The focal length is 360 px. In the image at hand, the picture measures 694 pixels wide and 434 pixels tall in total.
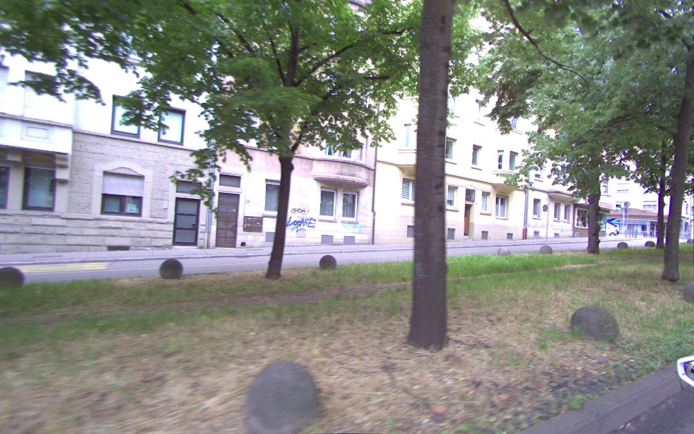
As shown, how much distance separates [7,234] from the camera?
13221 millimetres

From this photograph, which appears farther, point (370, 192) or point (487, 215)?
point (487, 215)

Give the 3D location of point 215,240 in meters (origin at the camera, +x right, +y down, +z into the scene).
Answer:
(-6.56, 0.98, 17.40)

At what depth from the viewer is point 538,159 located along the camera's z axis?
9.74 m

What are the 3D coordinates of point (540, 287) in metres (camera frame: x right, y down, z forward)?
(3.62, 1.24, 6.76)

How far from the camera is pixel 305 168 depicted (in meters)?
19.6

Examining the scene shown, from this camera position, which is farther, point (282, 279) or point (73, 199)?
point (73, 199)

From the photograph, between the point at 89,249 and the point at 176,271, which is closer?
the point at 176,271

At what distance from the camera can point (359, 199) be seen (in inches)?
843

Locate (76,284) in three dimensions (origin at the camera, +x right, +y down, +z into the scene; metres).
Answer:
(-4.93, 1.12, 6.43)

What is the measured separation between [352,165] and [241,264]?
10827 mm

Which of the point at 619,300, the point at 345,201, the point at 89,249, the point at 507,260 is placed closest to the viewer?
the point at 619,300

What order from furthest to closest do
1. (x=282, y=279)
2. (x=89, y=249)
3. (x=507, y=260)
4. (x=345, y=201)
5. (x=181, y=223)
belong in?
(x=345, y=201) > (x=181, y=223) > (x=89, y=249) > (x=507, y=260) > (x=282, y=279)

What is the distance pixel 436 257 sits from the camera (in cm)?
354

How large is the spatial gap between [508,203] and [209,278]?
2756 cm

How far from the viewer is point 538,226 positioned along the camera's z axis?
32016 mm

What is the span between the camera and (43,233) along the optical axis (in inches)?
542

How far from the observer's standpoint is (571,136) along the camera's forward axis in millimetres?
9414

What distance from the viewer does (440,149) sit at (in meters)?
3.38

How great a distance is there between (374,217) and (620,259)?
41.8ft

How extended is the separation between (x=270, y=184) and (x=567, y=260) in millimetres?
14027

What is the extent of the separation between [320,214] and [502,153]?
642 inches

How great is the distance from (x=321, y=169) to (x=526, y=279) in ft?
45.5
